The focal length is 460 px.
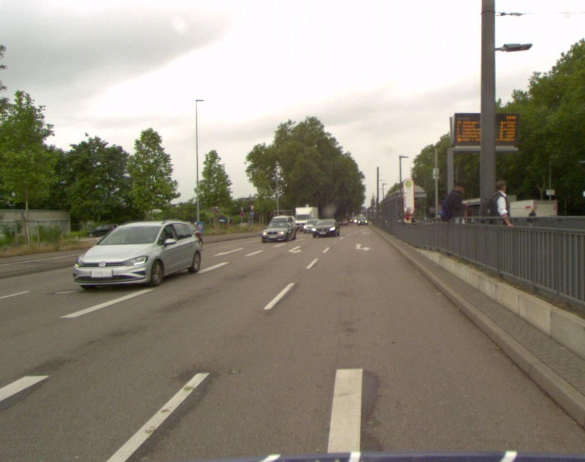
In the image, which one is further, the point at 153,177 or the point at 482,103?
the point at 153,177

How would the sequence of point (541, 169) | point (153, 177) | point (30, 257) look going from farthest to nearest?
point (541, 169) > point (153, 177) > point (30, 257)

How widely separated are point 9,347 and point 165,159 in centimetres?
3118

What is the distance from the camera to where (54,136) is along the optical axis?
24947 millimetres

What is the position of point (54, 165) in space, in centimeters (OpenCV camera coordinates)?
(-1129, -322, 2433)

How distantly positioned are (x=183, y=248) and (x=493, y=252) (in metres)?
8.54

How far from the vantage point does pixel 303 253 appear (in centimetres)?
2043

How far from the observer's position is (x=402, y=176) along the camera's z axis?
24.9 metres

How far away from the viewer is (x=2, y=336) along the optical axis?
7725 millimetres

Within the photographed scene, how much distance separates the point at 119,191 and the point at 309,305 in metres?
74.1

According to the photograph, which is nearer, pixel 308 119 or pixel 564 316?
pixel 564 316

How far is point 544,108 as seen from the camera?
4275cm

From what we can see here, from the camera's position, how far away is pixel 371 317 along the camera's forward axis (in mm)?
7230

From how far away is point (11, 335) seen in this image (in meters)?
7.73

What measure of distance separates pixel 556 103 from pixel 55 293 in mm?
54961

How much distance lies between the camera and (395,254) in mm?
17641

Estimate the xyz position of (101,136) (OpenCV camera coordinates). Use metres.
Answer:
(-30.24, -15.45, 80.32)

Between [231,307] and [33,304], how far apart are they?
473cm

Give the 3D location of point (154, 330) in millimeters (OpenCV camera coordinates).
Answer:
(-1989, 1498, 7343)

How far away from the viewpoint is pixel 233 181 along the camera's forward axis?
49277 millimetres

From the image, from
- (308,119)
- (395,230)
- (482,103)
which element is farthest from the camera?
(308,119)

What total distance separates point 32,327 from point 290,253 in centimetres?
1342

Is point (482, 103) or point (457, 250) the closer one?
point (482, 103)
